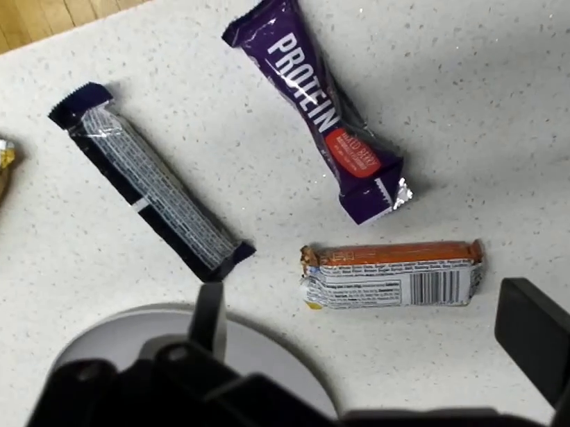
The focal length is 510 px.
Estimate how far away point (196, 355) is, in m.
0.110
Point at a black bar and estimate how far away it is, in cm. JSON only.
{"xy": [157, 187], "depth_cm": 33.6}
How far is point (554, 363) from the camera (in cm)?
12.7
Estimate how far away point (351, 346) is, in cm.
40.1
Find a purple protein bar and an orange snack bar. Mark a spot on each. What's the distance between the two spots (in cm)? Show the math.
Purple protein bar: pixel (317, 104), depth ~ 28.7 cm
Orange snack bar: pixel (394, 276), depth ~ 33.9 cm
Offset in the image plane ~ 11.6 cm
Depth offset = 33.9 - 28.7 = 5.2 cm
Total distance = sqrt(offset in the image plane**2 + depth offset**2) = sqrt(11.6**2 + 5.2**2) = 12.7 cm
